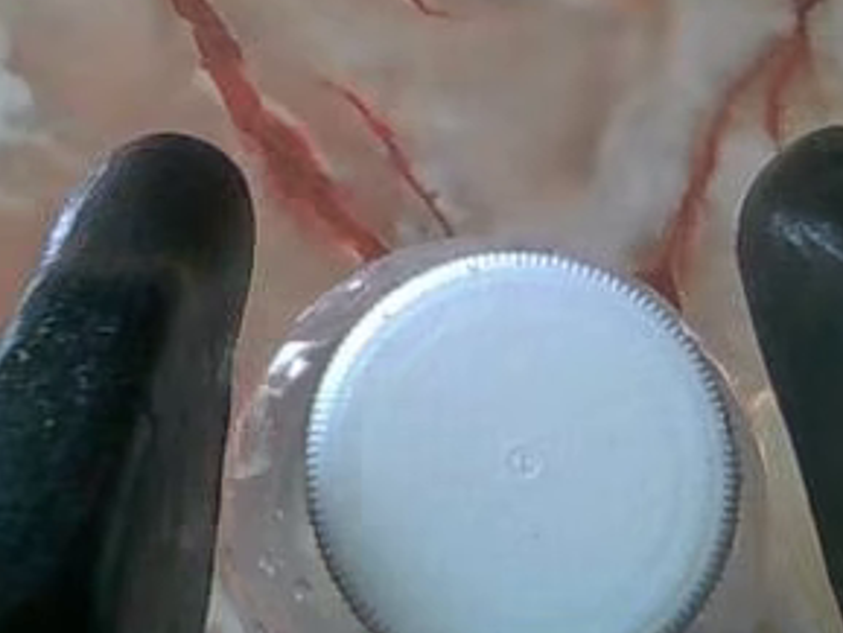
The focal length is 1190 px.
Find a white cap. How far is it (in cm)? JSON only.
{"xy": [520, 465], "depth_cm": 8.1}
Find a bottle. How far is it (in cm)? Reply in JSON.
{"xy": [488, 532], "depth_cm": 8.0}
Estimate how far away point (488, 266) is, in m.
0.086
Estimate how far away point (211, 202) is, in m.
0.098
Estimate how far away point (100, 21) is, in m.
0.245
